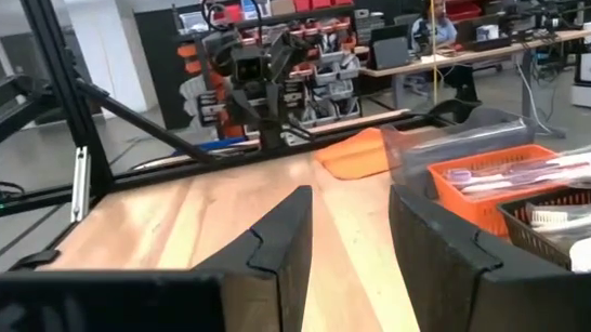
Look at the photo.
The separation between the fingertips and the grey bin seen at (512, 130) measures forty-five centimetres.
